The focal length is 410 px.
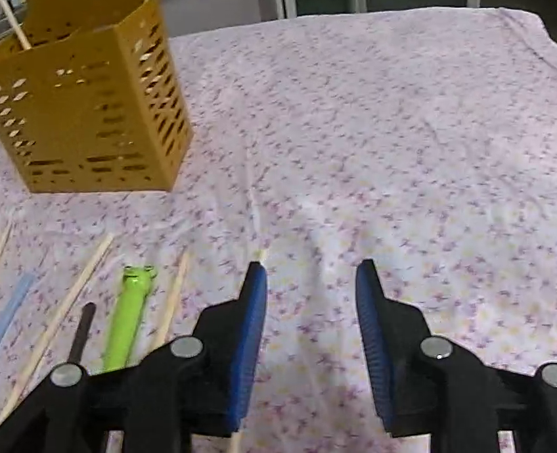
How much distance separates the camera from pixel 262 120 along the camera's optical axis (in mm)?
340

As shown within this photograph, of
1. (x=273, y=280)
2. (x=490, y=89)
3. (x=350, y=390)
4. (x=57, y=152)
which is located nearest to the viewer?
(x=350, y=390)

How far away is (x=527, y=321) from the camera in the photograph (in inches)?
7.28

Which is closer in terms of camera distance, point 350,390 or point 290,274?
point 350,390

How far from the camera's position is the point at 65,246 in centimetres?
27.1

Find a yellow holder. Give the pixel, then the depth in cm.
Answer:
(90, 116), 25.6 cm

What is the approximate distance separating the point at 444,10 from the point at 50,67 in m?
0.492

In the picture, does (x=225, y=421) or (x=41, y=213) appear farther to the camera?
(x=41, y=213)

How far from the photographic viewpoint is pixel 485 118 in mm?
299

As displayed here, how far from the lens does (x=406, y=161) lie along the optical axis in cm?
27.9

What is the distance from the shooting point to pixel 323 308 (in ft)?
0.710

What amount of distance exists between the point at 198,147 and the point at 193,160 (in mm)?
18

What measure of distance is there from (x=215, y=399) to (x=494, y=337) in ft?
0.556

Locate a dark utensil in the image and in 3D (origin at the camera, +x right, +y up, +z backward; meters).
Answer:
(81, 336), at (-0.121, -0.071, -0.222)

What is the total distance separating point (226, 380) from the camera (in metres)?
0.075

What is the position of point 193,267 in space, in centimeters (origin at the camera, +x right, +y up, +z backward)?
(-5.3, -2.7, -24.9)

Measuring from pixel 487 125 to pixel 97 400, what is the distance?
0.325 meters

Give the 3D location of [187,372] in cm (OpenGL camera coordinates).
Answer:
(-1.8, -2.9, -7.5)

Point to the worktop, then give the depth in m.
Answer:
(439,142), 0.288 m

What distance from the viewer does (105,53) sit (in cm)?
22.0
